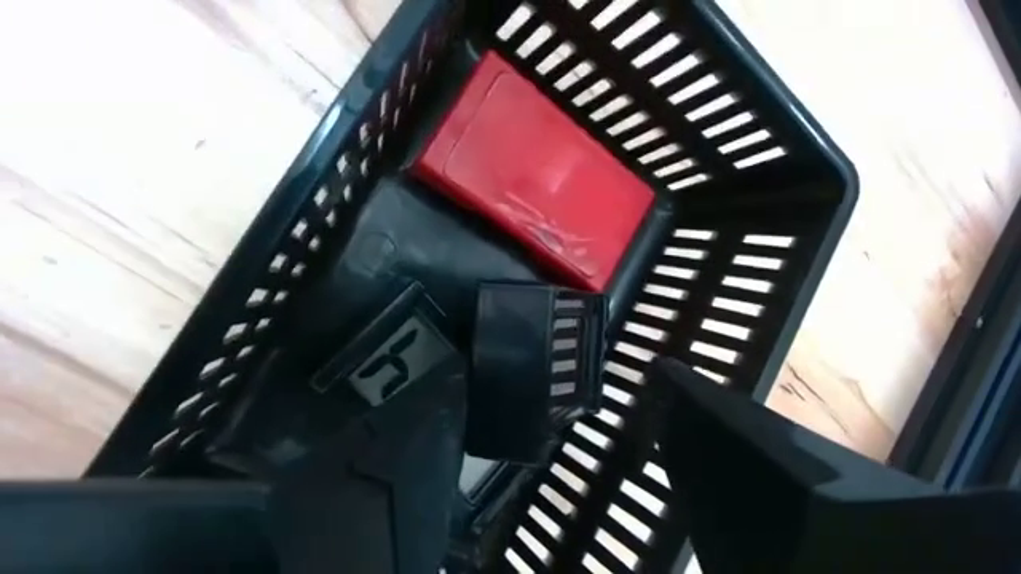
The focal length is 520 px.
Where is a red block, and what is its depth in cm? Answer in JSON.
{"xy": [535, 152], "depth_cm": 13.5}
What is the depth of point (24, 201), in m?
0.109
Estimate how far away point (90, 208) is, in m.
0.114
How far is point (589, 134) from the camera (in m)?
0.151
